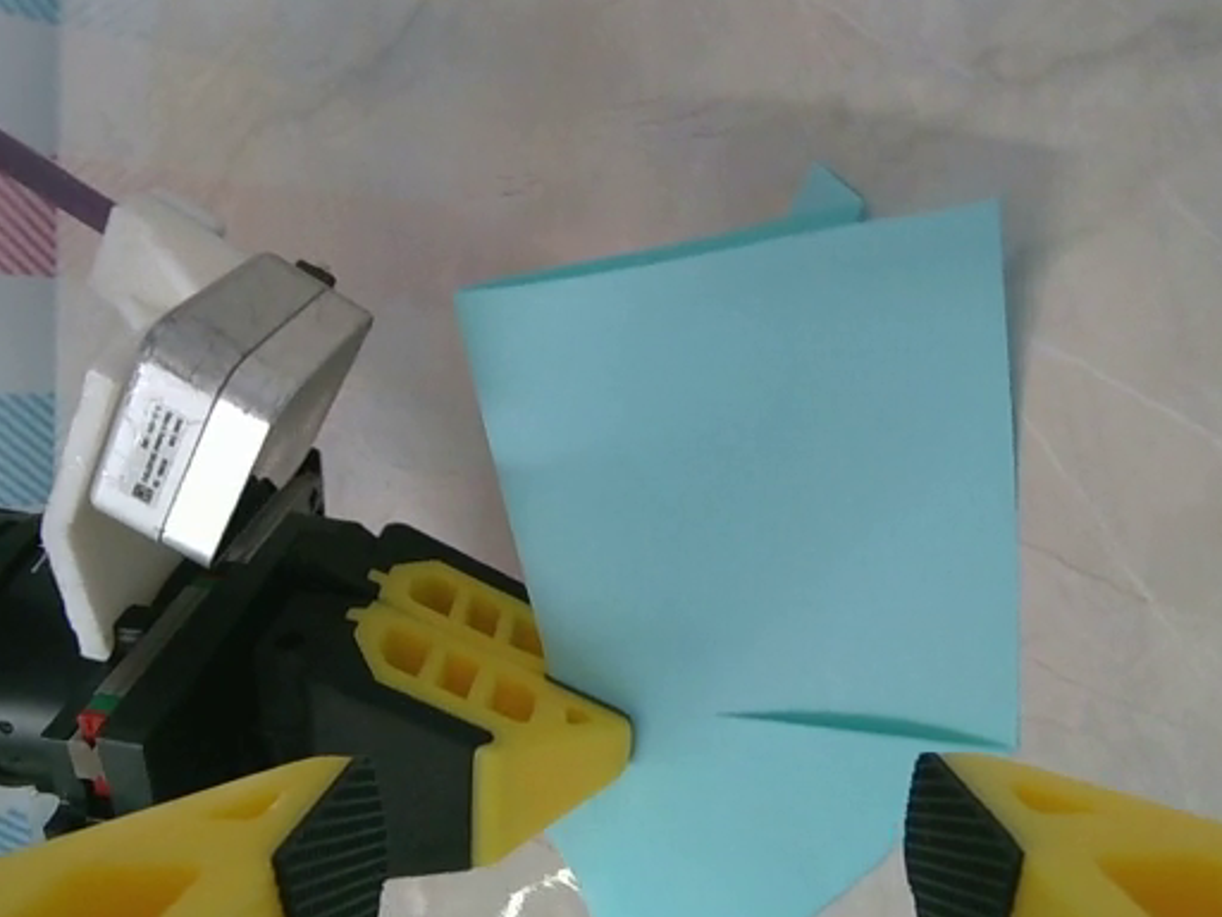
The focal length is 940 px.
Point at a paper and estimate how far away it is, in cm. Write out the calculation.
Pixel: (753, 435)
Endpoints: (546, 632), (1013, 547)
Size in the image = √((1013 − 546)² + (632 − 547)²) = 475 px
Real size ≈ 9.3 cm
Depth = focal length × real size ÷ size in the image = 940 × 9.3 ÷ 475 = 18.4 cm
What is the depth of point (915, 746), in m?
0.173
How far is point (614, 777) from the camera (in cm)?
20.3
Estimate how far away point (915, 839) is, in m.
0.091
